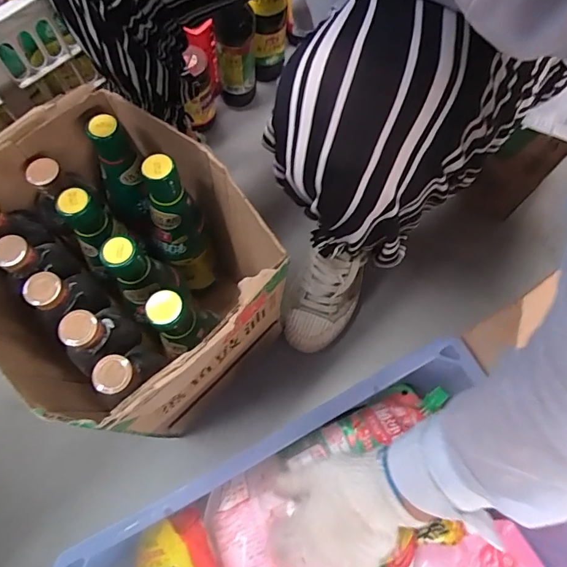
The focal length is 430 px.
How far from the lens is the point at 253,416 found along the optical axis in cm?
60.0

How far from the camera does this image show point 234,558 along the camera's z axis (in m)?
0.449

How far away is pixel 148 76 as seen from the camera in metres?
0.460

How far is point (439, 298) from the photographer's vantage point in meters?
0.628

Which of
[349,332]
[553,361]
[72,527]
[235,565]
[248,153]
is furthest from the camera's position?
[248,153]

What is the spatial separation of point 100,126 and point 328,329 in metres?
0.371

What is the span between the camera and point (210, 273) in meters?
0.602

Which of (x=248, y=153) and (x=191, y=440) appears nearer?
(x=191, y=440)

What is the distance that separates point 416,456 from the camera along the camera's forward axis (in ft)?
1.074

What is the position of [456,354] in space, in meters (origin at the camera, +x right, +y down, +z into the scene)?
(0.175, 0.072, 0.444)

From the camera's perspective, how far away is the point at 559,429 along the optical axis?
23.4cm

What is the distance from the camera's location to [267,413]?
1.978 ft

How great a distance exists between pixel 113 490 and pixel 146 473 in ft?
0.136

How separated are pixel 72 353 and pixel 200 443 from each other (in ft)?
0.824

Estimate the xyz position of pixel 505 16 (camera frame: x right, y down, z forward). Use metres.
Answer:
(0.080, -0.096, 0.153)

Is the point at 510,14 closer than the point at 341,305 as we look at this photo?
Yes

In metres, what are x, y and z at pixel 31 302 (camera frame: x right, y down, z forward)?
(-0.227, 0.016, 0.385)

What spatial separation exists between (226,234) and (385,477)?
314 mm

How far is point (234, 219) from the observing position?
1.565ft

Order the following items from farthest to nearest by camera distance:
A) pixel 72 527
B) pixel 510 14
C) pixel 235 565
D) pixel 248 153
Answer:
pixel 248 153 → pixel 72 527 → pixel 235 565 → pixel 510 14

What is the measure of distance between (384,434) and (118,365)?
0.289 m

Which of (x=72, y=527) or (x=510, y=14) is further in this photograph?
(x=72, y=527)

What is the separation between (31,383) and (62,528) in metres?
0.261
